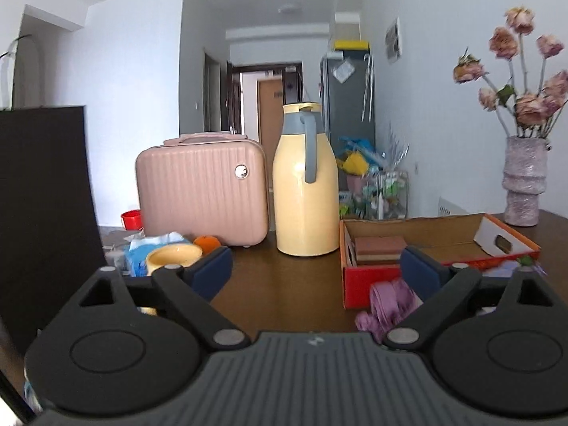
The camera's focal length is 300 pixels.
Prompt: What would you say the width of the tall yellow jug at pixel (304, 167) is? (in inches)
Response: about 5.2 inches

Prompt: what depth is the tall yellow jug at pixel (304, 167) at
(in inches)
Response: about 22.4 inches

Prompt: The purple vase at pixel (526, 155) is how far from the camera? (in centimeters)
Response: about 63.7 centimeters

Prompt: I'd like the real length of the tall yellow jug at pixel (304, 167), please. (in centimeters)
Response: about 30.9 centimeters

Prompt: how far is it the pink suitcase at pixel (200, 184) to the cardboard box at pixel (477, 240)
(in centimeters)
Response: about 62.4 centimeters

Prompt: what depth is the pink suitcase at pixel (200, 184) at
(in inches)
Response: about 23.8 inches

